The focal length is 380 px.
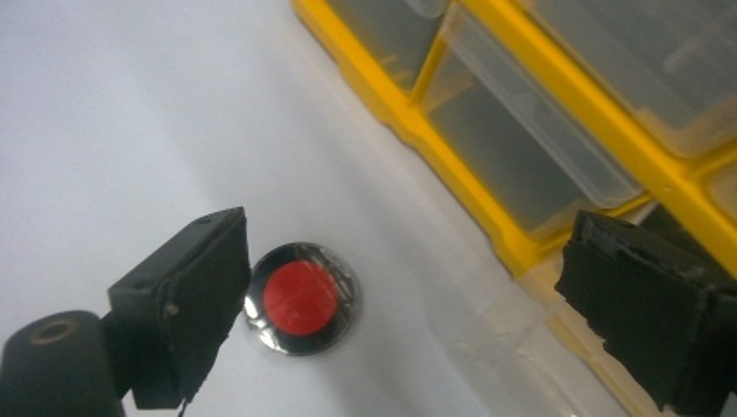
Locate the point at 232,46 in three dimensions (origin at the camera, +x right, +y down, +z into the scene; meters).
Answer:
(-0.099, -0.118, 0.274)

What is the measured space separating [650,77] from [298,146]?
0.188m

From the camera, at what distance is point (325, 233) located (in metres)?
0.231

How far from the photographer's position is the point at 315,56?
284 mm

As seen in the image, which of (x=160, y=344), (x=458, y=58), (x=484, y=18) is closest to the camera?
(x=160, y=344)

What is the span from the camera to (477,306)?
9.07 inches

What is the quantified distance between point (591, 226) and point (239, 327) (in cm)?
17.8

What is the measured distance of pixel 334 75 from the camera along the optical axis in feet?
0.920

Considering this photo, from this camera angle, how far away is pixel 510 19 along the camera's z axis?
0.517 ft

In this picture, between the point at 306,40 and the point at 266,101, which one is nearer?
the point at 266,101

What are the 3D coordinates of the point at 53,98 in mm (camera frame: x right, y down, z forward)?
(-195, -68, 232)

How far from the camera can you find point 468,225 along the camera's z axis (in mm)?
252

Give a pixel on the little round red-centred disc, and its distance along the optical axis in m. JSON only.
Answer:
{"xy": [299, 296], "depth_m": 0.206}

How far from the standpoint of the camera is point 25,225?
0.660 ft

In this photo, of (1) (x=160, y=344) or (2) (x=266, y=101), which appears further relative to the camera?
(2) (x=266, y=101)

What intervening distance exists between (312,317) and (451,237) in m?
0.102

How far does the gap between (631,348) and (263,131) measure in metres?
0.229

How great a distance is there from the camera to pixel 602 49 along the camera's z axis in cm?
14.1
